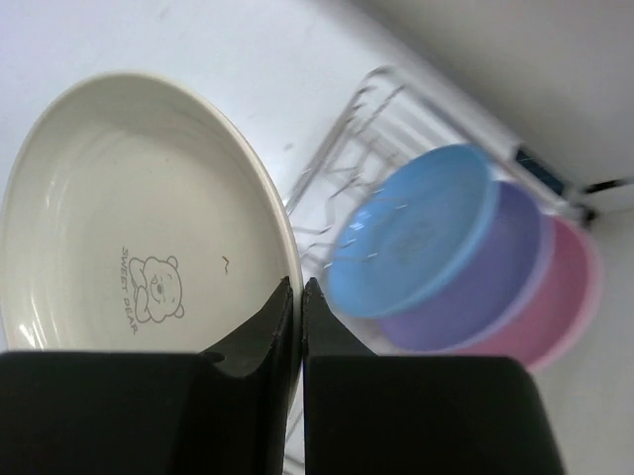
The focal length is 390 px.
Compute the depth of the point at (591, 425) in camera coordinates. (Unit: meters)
0.469 m
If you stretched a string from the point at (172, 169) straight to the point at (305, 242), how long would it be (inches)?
11.2 in
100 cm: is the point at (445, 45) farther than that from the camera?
no
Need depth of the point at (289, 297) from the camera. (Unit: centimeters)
12.0 cm
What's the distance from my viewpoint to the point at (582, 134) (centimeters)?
53.8 cm
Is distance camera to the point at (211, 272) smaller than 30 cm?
yes
